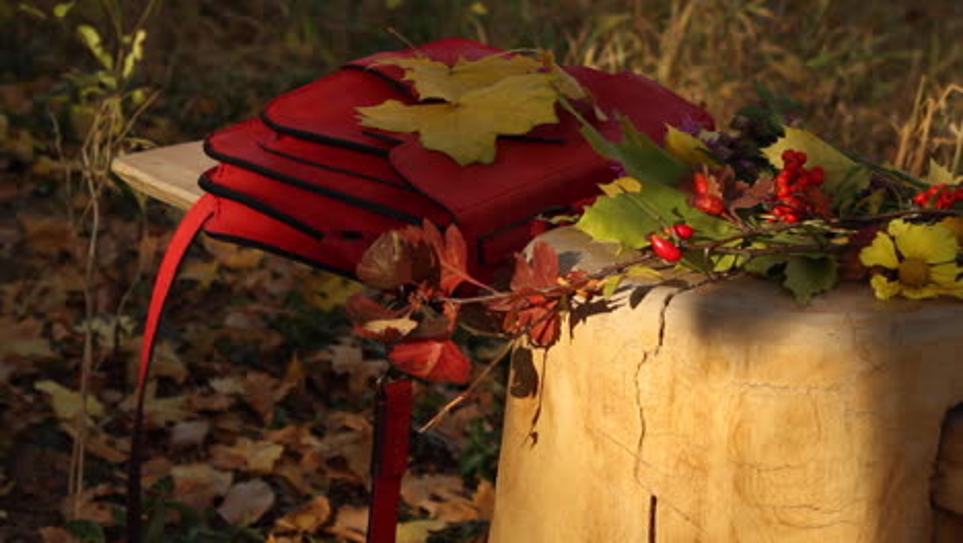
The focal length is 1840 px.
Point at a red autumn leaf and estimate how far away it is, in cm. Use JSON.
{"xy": [531, 303], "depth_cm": 127.3}
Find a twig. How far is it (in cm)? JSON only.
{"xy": [468, 389], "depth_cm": 136.2}
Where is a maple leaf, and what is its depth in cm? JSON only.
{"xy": [472, 116], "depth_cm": 141.3}
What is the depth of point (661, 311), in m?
1.221
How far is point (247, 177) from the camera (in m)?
1.457
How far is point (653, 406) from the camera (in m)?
1.238
